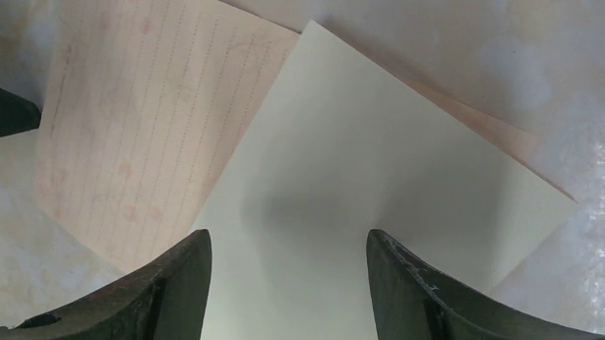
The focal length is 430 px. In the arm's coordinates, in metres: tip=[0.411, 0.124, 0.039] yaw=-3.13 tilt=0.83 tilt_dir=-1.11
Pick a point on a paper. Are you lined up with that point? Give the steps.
Paper: pixel (356, 161)
Spot straight below the gripper: (313, 224)
Error right in the picture ≈ 0.017 m
Error up in the picture ≈ 0.027 m
Picture right, in the arm's axes = (cos(yaw), sin(yaw)) = (cos(-3.13), sin(-3.13)) = (-1.000, -0.012)
Picture up, in the arm's axes = (-sin(yaw), cos(yaw)) = (0.012, -1.000)
Move = error right · picture right + error up · picture up = 0.017 · (-1.000, -0.012) + 0.027 · (0.012, -1.000) = (-0.017, -0.027) m
Goal = tip + move = (0.411, 0.124) + (-0.017, -0.027) = (0.394, 0.097) m
Distance to move = √((-0.017)² + (-0.027)²) = 0.032 m
Lined up (within 0.02 m)? 0.032 ≥ 0.02, so no
